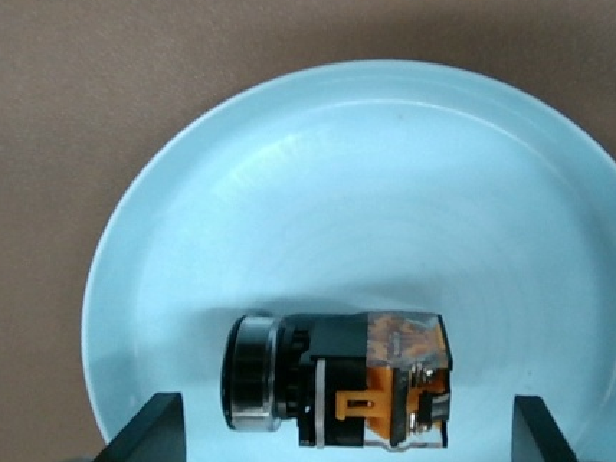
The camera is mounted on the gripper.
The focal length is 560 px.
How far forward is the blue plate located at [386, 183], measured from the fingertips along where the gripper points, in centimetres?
approx. 1.6 cm

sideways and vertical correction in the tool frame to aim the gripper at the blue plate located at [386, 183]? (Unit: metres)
right 0.011 m, up 0.071 m

